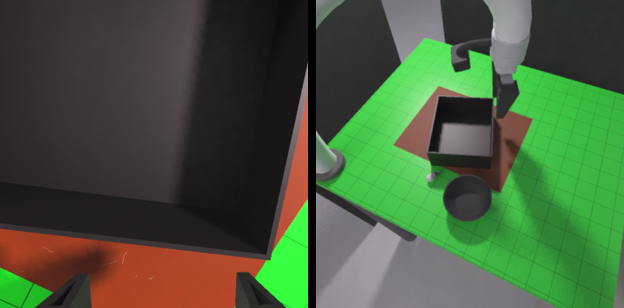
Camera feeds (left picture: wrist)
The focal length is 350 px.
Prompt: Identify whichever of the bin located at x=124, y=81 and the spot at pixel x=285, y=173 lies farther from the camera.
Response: bin located at x=124, y=81

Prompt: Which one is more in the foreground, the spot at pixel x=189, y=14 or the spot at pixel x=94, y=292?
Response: spot at pixel x=189, y=14

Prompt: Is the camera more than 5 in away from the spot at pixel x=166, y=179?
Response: Yes

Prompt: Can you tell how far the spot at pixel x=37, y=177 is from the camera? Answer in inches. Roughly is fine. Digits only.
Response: 9

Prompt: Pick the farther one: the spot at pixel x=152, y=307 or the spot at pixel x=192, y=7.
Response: spot at pixel x=152, y=307

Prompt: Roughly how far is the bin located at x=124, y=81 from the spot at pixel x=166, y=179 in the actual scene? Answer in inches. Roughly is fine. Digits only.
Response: 3

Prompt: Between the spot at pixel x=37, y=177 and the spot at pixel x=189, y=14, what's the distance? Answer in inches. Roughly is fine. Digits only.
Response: 5

